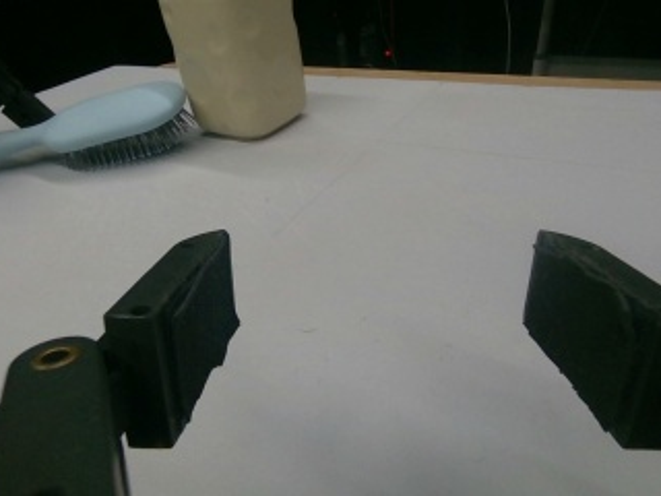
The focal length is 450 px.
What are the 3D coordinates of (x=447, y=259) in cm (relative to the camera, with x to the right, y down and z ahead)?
(5.7, 0.6, 21.7)

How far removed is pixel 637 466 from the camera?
0.13 metres

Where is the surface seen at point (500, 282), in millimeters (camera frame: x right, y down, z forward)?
(77, 15, 200)

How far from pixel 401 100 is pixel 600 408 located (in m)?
0.37

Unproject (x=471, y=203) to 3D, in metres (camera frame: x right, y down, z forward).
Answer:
(0.081, -0.025, 0.255)

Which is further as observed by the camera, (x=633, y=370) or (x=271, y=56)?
(x=271, y=56)

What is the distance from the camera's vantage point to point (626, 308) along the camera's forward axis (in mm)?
72

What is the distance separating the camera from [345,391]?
16.4 cm

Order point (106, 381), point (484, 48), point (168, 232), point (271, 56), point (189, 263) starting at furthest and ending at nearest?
point (484, 48), point (271, 56), point (168, 232), point (189, 263), point (106, 381)

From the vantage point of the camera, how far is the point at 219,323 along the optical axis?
0.308 ft

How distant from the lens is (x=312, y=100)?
437 millimetres

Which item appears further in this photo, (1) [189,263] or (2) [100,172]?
(2) [100,172]

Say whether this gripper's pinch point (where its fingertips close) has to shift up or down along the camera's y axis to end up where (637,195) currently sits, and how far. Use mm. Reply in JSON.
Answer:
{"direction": "up", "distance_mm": 35}

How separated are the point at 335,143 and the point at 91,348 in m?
0.30

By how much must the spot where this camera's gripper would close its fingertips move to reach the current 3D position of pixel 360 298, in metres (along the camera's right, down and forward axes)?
(0.001, 0.016, 0.090)

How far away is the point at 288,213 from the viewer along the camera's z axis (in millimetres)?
270

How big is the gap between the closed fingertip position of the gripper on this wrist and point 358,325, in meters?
0.08

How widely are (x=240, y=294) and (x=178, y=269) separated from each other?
0.13 m

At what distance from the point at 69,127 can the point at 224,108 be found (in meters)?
0.12

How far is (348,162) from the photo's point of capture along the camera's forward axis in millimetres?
317

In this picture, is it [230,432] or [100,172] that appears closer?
[230,432]

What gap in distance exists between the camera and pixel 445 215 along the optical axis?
0.813ft

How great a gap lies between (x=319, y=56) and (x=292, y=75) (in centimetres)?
163.1

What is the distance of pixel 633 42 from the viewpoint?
1.32 meters

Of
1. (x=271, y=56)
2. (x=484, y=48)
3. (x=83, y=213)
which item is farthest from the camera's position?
(x=484, y=48)

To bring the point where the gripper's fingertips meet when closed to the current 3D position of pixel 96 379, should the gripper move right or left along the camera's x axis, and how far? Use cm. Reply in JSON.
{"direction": "left", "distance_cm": 4.4}

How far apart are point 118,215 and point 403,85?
29.4 cm
